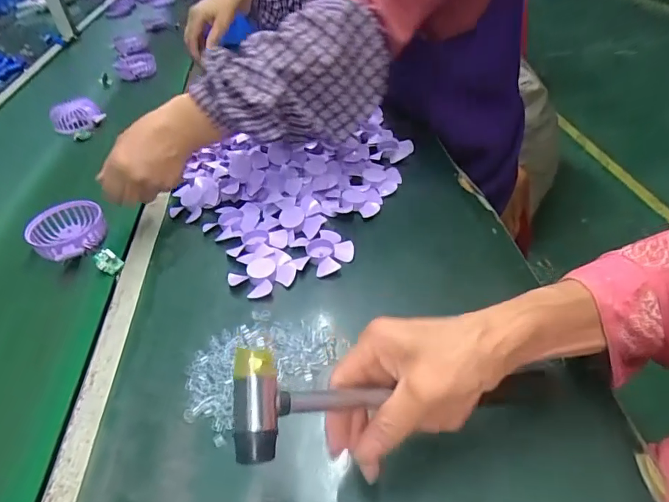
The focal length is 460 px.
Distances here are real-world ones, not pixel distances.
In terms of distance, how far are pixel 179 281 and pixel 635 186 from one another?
1.645 metres

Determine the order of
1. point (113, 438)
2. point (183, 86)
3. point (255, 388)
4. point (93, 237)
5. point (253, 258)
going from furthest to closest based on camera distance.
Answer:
point (183, 86) > point (93, 237) > point (253, 258) > point (113, 438) > point (255, 388)

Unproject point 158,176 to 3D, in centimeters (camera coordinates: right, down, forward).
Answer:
(-19.3, -8.2, 50.0)

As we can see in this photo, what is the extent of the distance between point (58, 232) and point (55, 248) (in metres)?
0.042

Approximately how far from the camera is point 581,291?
306 mm

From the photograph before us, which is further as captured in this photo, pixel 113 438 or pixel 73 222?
pixel 73 222

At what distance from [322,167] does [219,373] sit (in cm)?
31.4

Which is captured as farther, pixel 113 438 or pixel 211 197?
pixel 211 197

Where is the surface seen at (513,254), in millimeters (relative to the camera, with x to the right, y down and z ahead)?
(191, 4, 485)

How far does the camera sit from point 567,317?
300mm

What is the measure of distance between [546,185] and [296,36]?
133.9 centimetres

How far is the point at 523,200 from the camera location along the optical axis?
101.1 centimetres

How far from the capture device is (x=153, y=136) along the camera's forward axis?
0.475m

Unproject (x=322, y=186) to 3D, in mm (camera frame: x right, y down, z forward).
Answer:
(-16, -84, 592)

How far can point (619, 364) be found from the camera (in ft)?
1.089

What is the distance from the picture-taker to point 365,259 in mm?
502

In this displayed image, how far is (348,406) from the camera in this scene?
10.88 inches

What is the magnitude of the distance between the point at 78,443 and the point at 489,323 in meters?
0.334

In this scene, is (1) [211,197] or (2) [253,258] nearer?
(2) [253,258]

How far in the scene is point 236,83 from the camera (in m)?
0.483

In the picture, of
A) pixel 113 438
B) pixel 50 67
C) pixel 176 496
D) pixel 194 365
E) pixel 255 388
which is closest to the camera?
pixel 255 388

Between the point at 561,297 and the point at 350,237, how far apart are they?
263mm

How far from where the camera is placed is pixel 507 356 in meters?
0.282
